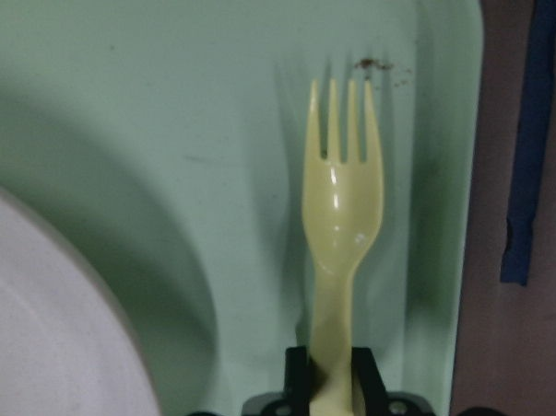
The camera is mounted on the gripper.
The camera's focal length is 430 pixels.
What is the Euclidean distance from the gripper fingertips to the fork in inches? roughly 2.9 inches
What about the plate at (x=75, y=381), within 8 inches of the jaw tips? yes
